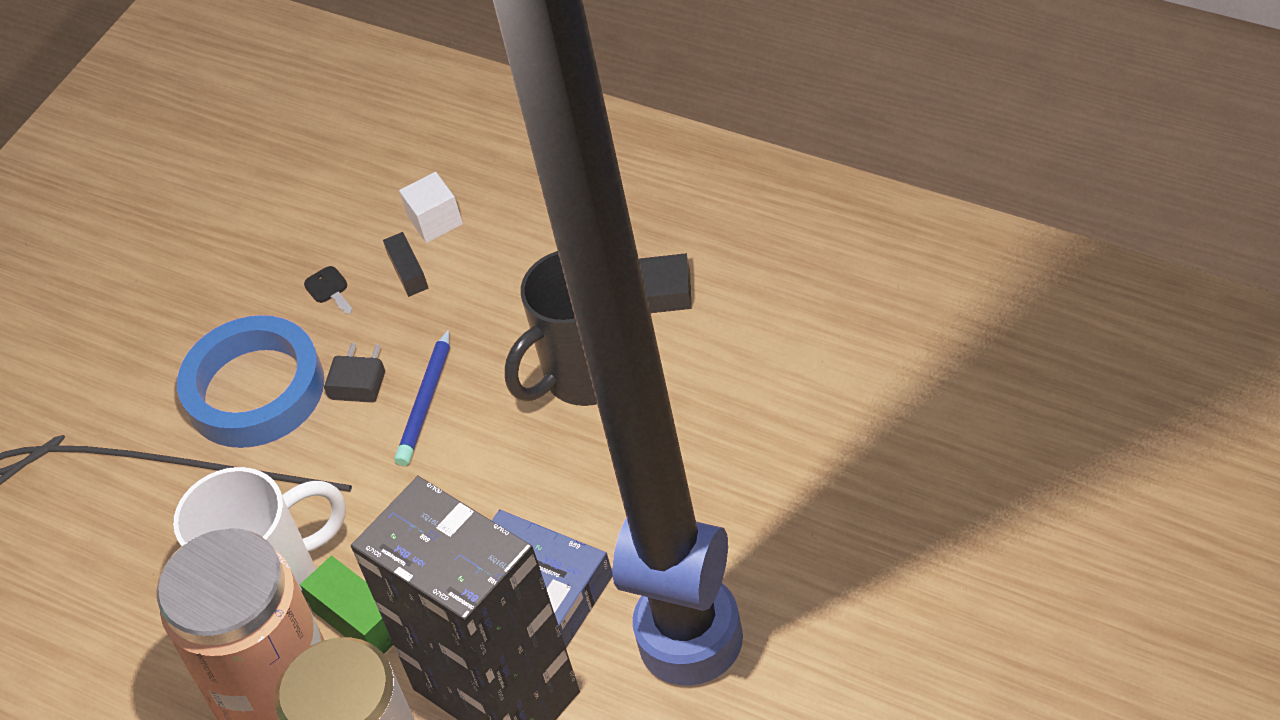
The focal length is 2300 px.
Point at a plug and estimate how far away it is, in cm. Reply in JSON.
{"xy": [355, 377], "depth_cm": 166.6}
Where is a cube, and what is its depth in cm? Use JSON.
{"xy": [431, 207], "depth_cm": 174.1}
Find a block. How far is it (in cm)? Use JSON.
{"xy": [405, 264], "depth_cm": 172.8}
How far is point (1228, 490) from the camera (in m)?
1.520
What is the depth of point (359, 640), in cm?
141.8
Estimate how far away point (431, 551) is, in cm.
137.0
